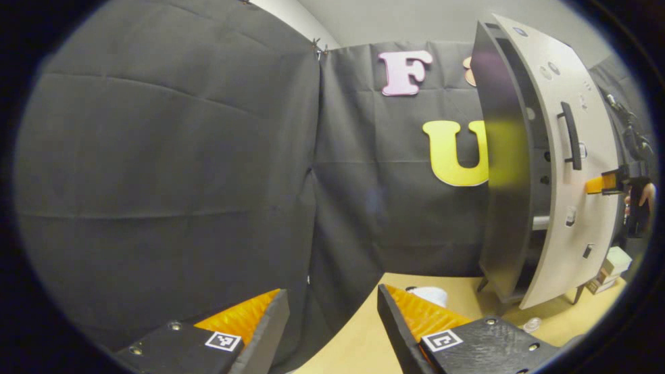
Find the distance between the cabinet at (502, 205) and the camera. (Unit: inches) 20.2 inches
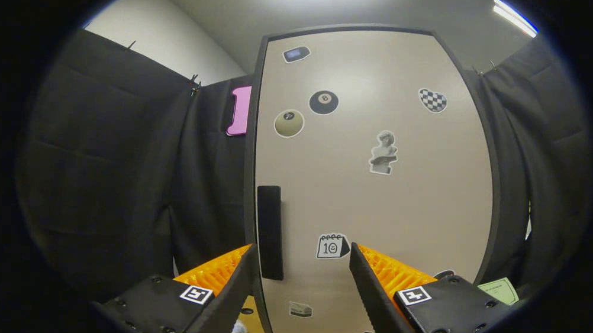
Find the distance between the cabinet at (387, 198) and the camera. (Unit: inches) 8.7 inches
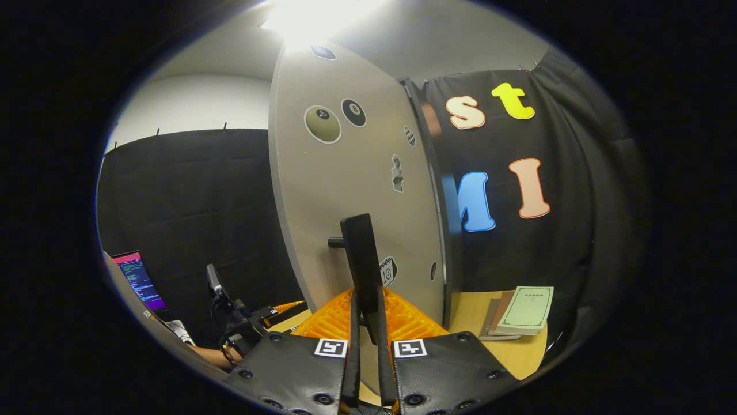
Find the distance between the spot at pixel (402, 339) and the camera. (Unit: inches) 2.9 inches
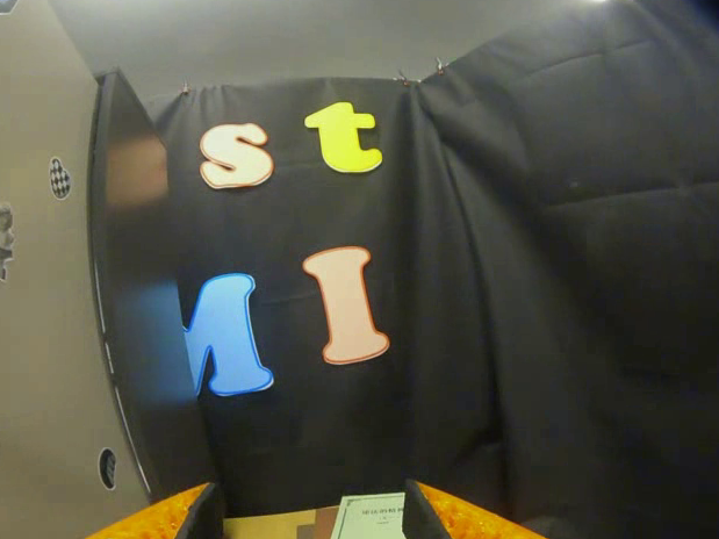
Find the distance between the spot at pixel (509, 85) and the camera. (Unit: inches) 31.7 inches
